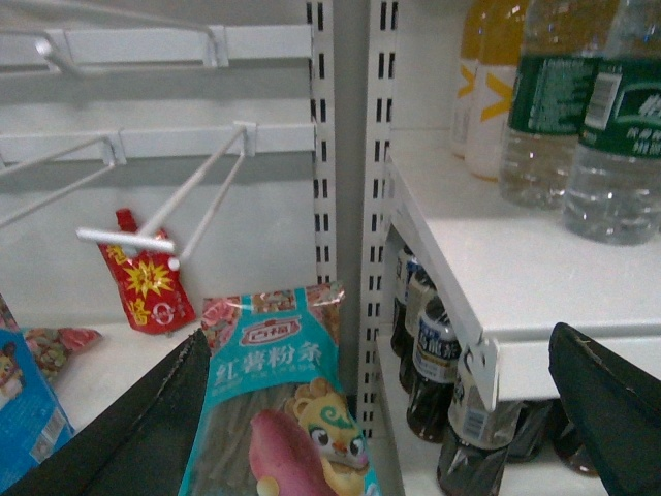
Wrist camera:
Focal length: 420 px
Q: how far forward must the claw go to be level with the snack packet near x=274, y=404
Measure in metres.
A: around 0.200 meters
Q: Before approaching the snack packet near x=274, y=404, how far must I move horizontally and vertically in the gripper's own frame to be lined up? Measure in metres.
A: left 0.072 meters, then down 0.258 meters
